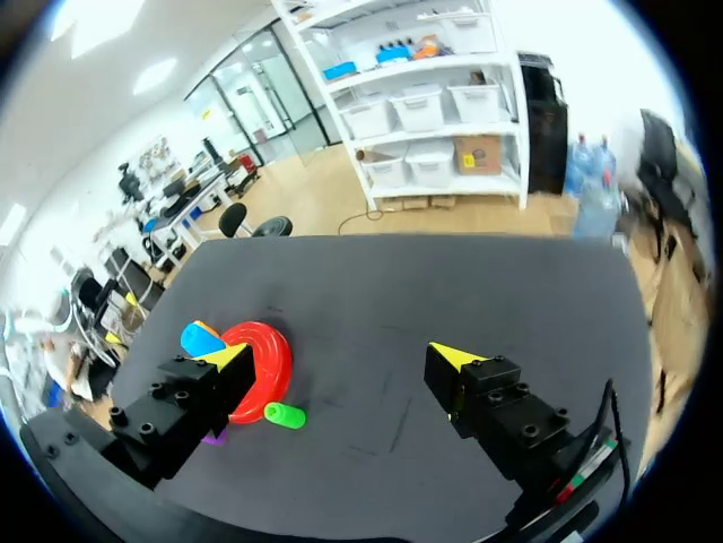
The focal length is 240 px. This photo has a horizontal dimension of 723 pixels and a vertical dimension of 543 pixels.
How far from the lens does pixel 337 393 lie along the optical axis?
0.872 ft

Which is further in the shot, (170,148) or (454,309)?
(170,148)

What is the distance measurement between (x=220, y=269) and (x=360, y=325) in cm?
45.0

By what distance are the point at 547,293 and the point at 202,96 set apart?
5462 millimetres

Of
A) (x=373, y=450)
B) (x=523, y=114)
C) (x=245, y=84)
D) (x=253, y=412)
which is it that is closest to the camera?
(x=373, y=450)

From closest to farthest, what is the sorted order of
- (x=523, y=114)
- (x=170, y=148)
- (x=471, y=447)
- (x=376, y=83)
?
(x=471, y=447) → (x=523, y=114) → (x=376, y=83) → (x=170, y=148)

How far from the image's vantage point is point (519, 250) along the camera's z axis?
0.973ft

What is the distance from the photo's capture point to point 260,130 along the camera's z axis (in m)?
3.670

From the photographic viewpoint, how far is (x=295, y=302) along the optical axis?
400 millimetres

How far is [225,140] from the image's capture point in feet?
12.845

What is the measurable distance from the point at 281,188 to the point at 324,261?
2748mm

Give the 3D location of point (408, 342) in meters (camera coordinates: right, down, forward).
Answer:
(0.075, 0.097, 0.281)

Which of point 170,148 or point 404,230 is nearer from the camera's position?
point 404,230

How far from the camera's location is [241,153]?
4038mm

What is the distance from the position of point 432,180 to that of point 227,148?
14.364ft

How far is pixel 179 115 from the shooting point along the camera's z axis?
3.267m

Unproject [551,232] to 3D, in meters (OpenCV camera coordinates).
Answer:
(1.233, -0.194, 1.046)

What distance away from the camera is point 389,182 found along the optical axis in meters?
1.568

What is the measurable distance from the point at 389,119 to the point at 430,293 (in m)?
1.263

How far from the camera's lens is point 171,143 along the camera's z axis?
332.2 centimetres

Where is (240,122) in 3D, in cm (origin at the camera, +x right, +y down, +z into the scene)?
(-201.4, -264.4, 356.0)

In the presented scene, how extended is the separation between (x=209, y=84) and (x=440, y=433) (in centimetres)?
529.7

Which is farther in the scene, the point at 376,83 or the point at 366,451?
the point at 376,83
